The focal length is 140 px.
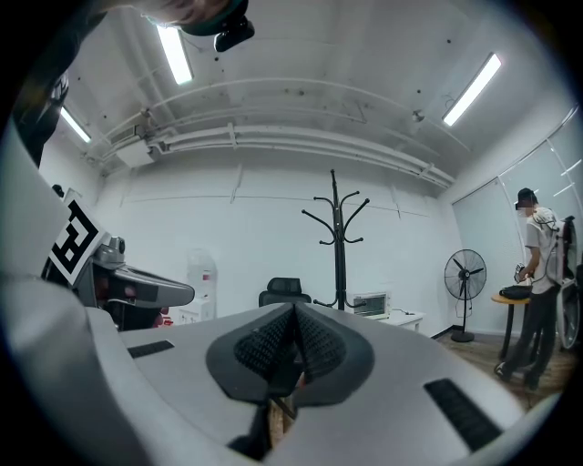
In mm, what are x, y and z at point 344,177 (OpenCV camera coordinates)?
(830, -939, 2115)

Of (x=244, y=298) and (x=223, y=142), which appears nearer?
(x=244, y=298)

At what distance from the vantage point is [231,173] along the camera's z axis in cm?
194.3

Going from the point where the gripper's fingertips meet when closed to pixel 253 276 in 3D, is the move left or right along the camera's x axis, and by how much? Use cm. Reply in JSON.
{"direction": "left", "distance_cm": 46.6}

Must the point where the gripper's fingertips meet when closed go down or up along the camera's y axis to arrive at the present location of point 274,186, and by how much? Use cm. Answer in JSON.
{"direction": "up", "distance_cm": 75.7}

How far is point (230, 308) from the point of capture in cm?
138.9

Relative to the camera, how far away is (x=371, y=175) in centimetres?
221.7

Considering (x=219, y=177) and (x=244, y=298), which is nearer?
(x=244, y=298)

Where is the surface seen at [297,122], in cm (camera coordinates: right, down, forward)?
(4.5, -180.9, 186.1)

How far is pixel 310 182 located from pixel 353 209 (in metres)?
0.771

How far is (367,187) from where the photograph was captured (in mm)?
2108

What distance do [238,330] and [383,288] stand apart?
209.0 centimetres

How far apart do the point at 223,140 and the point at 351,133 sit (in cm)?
216.4

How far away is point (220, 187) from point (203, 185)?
324 mm

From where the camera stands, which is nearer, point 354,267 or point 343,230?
point 343,230

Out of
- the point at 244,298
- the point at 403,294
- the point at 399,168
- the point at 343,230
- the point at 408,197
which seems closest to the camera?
the point at 343,230

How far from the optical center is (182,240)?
61.25 inches

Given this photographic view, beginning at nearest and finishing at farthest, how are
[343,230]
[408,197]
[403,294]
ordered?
[343,230], [403,294], [408,197]

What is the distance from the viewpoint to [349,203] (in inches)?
77.14

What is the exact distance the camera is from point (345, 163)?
2.233m

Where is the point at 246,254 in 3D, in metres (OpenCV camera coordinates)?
(-0.577, 0.238, 1.592)

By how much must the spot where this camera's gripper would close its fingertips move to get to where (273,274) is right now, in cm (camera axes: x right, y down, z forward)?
(-23.5, 41.0, 144.7)

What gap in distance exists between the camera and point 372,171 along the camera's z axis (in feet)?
7.388

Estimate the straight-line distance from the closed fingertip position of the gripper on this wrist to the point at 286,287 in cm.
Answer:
136.3

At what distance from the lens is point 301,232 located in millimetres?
1743

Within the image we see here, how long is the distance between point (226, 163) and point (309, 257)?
198.9 centimetres

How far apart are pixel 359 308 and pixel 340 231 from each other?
812 millimetres
